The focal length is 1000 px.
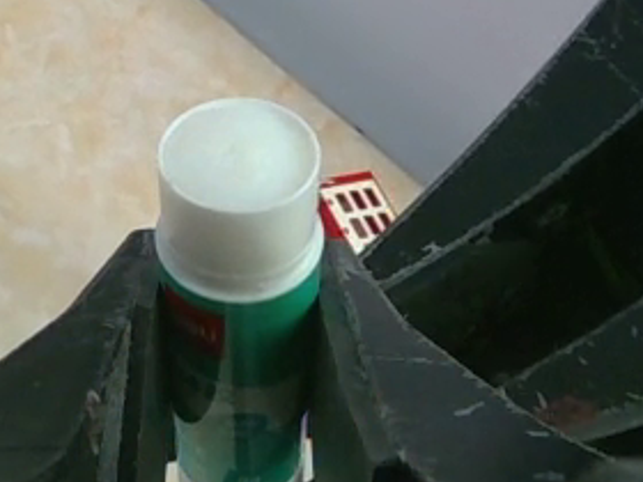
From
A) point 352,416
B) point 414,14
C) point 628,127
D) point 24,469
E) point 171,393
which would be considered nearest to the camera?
point 24,469

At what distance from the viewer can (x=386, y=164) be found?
32.86 inches

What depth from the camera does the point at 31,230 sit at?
61.7cm

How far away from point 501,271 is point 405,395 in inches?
3.65

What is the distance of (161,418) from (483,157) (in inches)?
2.96

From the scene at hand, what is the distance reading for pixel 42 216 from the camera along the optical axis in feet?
2.055

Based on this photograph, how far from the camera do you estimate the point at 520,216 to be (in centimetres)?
17.0

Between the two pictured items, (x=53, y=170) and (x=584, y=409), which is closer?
(x=584, y=409)

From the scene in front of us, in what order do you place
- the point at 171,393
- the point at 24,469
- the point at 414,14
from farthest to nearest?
the point at 414,14 > the point at 171,393 > the point at 24,469

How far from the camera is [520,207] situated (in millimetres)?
168

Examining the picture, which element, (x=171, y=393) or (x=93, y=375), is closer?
(x=93, y=375)

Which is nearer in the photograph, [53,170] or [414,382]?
[414,382]

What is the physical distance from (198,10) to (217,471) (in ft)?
2.359

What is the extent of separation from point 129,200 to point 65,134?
0.215 ft

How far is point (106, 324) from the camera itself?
0.106 m

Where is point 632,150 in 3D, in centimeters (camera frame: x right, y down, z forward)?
(5.2, -1.6, 17.1)

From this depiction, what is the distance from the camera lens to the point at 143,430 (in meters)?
0.110

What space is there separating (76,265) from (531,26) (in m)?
0.403

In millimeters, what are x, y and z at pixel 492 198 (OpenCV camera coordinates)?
(28, -7, 169)

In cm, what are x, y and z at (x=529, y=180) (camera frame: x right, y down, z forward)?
(3.4, -1.0, 16.8)

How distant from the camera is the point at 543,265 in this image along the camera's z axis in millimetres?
185

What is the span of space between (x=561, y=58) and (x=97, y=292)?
3.74 inches

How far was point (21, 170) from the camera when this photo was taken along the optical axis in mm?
638
